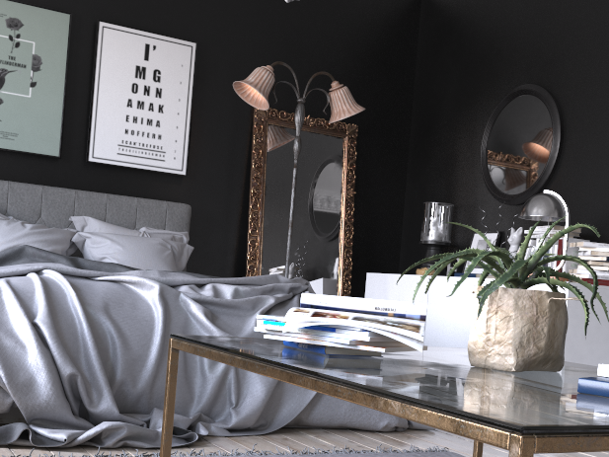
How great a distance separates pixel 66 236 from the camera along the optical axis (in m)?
6.23

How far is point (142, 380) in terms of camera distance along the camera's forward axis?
401 centimetres

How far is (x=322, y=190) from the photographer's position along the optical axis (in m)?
7.63

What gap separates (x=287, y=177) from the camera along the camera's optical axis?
24.6ft

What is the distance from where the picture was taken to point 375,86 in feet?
26.2

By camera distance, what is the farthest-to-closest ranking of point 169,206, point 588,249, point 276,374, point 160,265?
point 169,206
point 160,265
point 588,249
point 276,374

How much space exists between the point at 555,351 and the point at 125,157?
5.35 meters

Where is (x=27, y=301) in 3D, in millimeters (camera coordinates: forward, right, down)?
(4019, -1240, 332)

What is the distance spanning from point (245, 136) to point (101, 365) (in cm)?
382

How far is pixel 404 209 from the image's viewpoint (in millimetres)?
8094

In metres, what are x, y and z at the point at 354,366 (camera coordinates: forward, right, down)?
(1.80, 0.10, 0.29)

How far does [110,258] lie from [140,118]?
1.34 m

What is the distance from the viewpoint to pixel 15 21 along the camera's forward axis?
6594mm

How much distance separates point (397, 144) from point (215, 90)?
5.84 feet

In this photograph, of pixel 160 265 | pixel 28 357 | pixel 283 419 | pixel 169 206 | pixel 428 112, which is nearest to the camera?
pixel 28 357

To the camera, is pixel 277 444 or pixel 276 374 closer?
pixel 276 374

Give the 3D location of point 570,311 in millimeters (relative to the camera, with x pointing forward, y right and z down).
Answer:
(5147, 1603, 495)

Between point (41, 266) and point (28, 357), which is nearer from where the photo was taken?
point (28, 357)

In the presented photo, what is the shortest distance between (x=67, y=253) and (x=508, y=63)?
365 cm

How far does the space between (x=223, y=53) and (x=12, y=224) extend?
2.32 meters

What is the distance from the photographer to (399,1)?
26.6 ft

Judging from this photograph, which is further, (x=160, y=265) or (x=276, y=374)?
(x=160, y=265)

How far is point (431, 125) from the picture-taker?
7.84 metres
